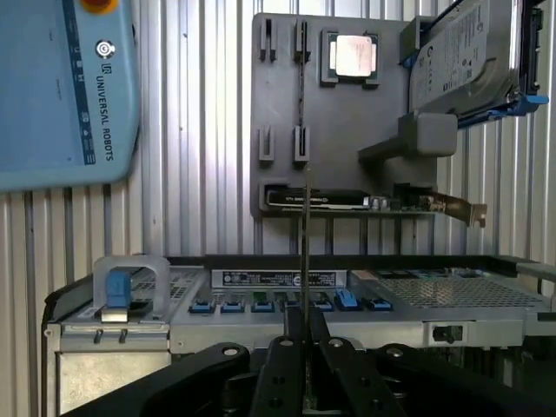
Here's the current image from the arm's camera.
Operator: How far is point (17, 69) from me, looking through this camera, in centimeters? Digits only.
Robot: 31.9
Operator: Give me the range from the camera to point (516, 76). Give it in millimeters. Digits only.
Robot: 234
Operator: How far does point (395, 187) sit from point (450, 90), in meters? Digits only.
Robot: 0.112
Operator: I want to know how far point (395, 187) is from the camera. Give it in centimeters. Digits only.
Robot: 37.6
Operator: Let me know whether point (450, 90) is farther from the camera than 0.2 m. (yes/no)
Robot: yes
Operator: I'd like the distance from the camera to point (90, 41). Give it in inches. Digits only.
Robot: 12.4
